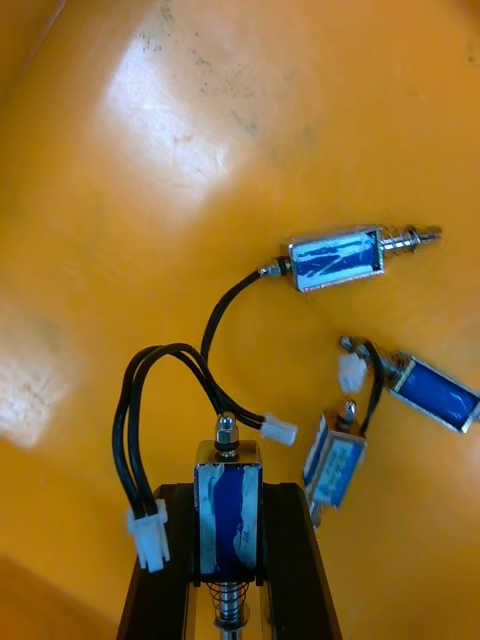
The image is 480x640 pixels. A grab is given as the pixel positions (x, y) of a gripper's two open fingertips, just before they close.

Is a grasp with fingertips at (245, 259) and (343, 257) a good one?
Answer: No

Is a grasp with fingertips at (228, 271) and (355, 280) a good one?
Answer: No

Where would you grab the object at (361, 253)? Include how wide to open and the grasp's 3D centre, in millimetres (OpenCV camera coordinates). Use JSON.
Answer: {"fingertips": [[269, 176], [341, 343]], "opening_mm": 63, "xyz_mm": [26, -16, 134]}

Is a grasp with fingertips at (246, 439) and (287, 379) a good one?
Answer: Yes

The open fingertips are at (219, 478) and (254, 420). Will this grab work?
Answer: No

